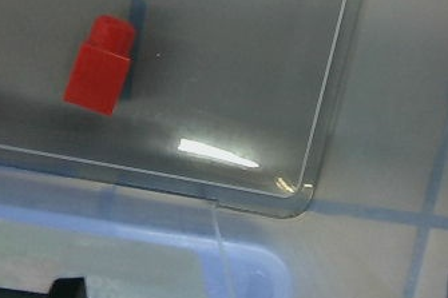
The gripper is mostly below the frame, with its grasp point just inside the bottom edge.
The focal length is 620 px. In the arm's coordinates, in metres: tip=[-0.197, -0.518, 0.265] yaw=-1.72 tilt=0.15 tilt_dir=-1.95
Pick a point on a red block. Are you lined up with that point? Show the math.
Red block: pixel (102, 64)
Where the gripper would land: (184, 97)
Gap right in the picture ≈ -0.051 m
Gap up in the picture ≈ 0.029 m
Picture right, in the arm's axes = (cos(yaw), sin(yaw)) = (cos(-1.72), sin(-1.72)) = (-0.149, -0.989)
Picture up, in the arm's axes = (-sin(yaw), cos(yaw)) = (0.989, -0.149)
Move = gap right × picture right + gap up × picture up = -0.051 × (-0.149, -0.989) + 0.029 × (0.989, -0.149) = (0.036, 0.046) m
Goal = tip + move = (-0.197, -0.518) + (0.036, 0.046) = (-0.161, -0.472) m
Distance to move = √(0.036² + 0.046²) = 0.058 m
Lined up (within 0.02 m)? 0.058 ≥ 0.02, so no
